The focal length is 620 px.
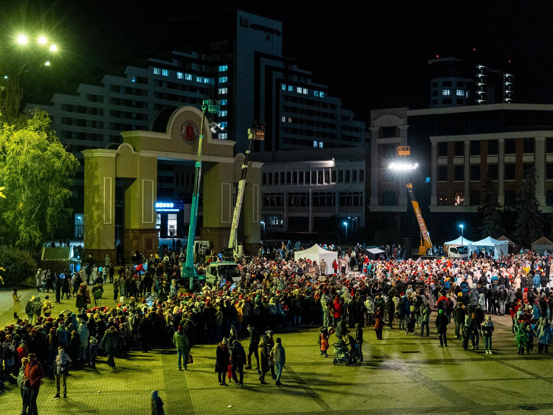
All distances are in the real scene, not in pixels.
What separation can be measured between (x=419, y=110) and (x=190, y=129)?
3880 cm

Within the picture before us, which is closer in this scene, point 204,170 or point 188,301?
point 188,301

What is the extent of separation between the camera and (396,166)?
75.9 meters

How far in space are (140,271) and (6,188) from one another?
34.8 feet

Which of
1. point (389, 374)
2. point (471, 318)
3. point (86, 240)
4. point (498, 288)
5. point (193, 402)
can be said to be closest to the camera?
point (193, 402)

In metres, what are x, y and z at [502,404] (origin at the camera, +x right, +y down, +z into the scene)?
(5.47, 4.76, 14.92)

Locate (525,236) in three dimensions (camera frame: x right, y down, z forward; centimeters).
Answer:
(2593, 301, 6415)

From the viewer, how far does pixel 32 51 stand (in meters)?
32.3

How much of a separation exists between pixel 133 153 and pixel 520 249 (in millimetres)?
33449

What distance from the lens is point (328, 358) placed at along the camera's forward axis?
19.6 m

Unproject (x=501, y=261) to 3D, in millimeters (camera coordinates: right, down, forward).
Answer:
(15192, 3610, 41565)

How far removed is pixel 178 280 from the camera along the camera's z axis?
34.7m

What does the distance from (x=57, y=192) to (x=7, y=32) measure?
32744 millimetres

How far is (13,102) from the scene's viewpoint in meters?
46.4

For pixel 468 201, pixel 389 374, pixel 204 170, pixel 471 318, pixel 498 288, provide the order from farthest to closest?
1. pixel 468 201
2. pixel 204 170
3. pixel 498 288
4. pixel 471 318
5. pixel 389 374

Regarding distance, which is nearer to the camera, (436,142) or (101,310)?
(101,310)

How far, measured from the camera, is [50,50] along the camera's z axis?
86.5ft

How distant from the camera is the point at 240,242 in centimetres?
5489

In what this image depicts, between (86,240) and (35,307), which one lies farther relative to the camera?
(86,240)

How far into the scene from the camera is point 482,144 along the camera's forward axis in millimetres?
74152

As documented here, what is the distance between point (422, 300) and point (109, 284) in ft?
66.5

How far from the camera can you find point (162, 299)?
2752 centimetres

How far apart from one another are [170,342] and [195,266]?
16.6m
